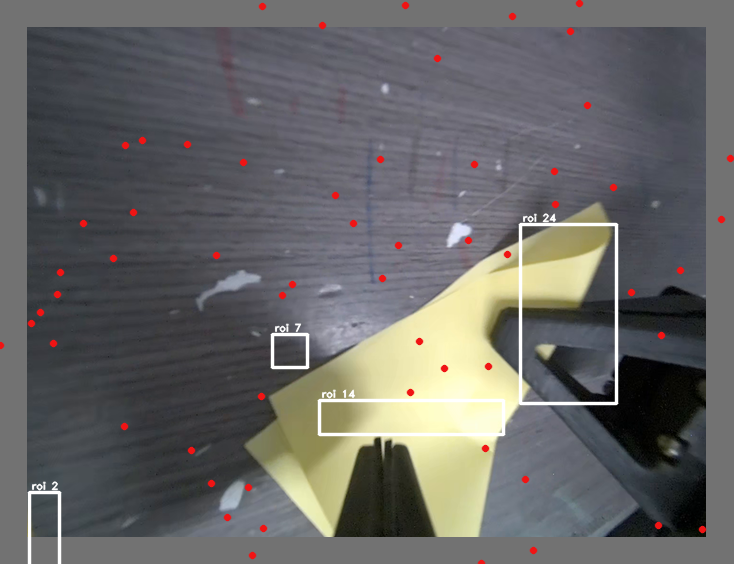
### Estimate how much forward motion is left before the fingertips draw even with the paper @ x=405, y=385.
1.0 inches forward.

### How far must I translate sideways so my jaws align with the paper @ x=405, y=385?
Maybe 0.4 inches right.

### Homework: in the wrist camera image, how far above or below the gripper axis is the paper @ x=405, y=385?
Offset is 0.2 inches up.

